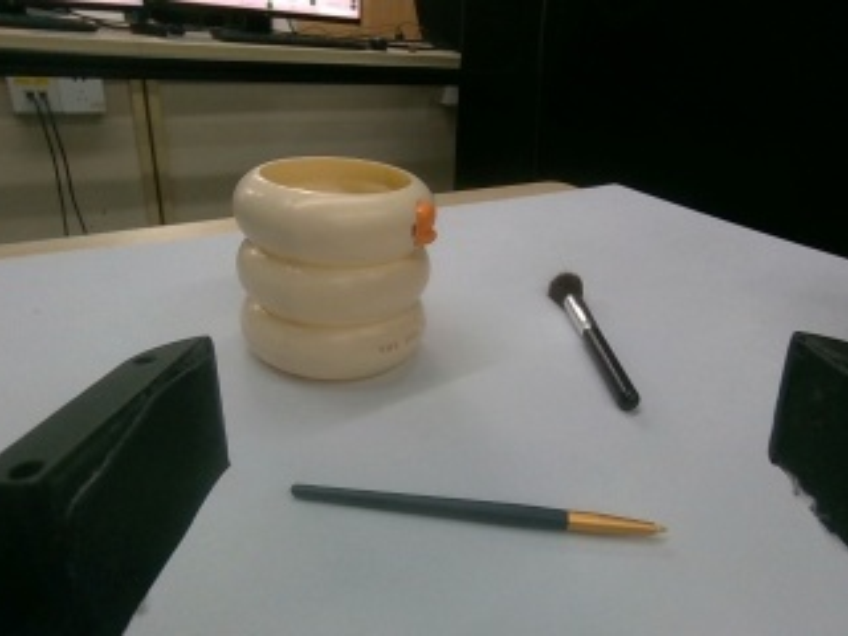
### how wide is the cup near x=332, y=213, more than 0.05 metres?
yep

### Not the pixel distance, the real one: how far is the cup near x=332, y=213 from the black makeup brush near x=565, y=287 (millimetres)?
207 millimetres

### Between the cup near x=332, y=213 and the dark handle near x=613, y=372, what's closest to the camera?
the cup

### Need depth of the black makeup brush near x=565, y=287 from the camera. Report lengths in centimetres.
41.3 centimetres

